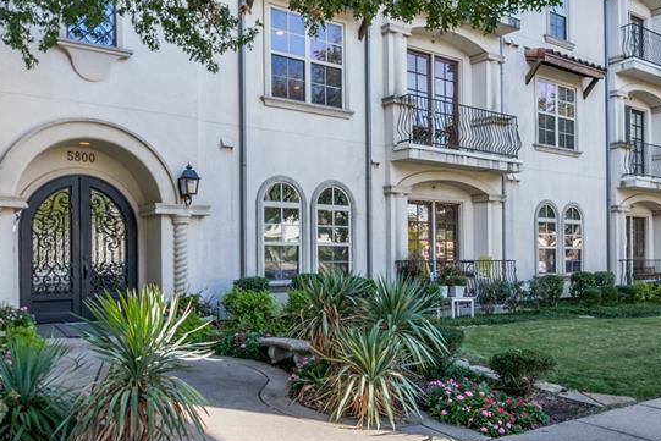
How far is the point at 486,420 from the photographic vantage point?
5.16 meters

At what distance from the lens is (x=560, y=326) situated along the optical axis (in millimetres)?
11571

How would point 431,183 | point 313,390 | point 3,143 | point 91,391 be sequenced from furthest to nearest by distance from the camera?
point 431,183 > point 3,143 > point 313,390 > point 91,391

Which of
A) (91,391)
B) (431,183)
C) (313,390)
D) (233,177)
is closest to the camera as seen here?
(91,391)

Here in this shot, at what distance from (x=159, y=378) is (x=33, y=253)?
668 cm

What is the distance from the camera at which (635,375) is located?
7.23 meters

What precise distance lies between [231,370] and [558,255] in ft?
40.2

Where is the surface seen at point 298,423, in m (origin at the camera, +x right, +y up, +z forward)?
(-0.28, -1.83, 5.28)

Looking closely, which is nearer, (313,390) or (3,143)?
(313,390)

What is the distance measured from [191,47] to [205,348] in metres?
4.56

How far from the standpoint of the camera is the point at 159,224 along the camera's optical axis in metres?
10.4

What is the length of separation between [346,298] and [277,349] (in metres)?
1.55

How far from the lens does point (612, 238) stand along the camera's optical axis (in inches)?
700

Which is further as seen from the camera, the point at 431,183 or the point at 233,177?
the point at 431,183

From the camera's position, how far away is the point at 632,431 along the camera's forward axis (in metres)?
5.12

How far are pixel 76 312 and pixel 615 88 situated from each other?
16.1 m

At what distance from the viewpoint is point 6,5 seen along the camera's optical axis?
8.58 metres

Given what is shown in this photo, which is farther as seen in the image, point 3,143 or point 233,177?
point 233,177

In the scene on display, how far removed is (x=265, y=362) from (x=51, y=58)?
235 inches

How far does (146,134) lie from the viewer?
1027cm

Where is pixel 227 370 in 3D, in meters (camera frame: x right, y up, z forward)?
(-1.24, -1.84, 7.19)

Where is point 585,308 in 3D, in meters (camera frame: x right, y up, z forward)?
(6.51, -2.26, 14.91)

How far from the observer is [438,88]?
15101mm
